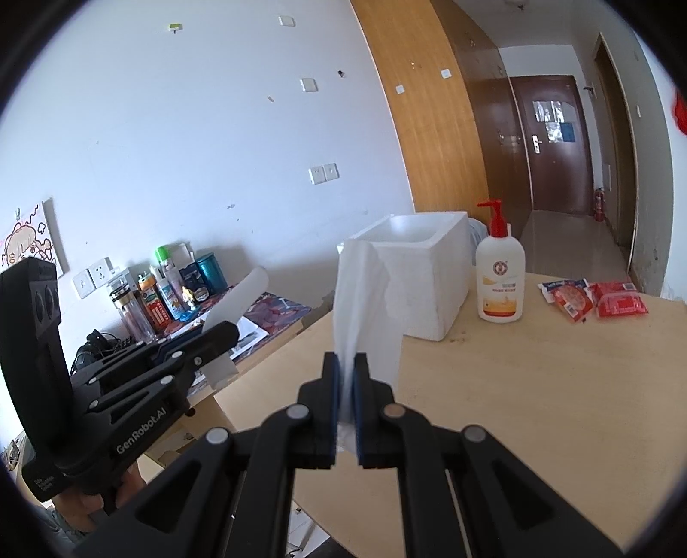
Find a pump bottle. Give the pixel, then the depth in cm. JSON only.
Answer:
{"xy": [500, 278], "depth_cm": 33.9}

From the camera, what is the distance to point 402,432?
0.215 feet

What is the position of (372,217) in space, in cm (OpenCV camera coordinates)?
(16.8, -44.9, 152.7)

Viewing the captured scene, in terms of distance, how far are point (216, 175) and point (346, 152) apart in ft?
2.428

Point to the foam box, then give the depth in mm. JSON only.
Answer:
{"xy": [421, 274], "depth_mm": 344}

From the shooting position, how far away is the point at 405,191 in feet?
5.617

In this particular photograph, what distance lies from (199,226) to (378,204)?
1.048m

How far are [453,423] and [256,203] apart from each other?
1.071m

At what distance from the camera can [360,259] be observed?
15.0cm

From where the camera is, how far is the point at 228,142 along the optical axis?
2.912 feet

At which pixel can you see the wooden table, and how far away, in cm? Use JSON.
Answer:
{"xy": [536, 386], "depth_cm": 25.1}

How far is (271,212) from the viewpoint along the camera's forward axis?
1097mm

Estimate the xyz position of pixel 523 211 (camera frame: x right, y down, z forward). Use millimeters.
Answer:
(2029, -914, 2372)

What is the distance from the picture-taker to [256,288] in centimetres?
19.1

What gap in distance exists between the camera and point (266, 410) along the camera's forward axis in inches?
13.85

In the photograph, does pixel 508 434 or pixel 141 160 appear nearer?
pixel 508 434

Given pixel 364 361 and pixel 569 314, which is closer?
pixel 364 361

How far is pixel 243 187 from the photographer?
98.1 centimetres

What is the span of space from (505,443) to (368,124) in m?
1.676

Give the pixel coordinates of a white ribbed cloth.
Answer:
(365, 300)

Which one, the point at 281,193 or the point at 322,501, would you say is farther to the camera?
the point at 281,193
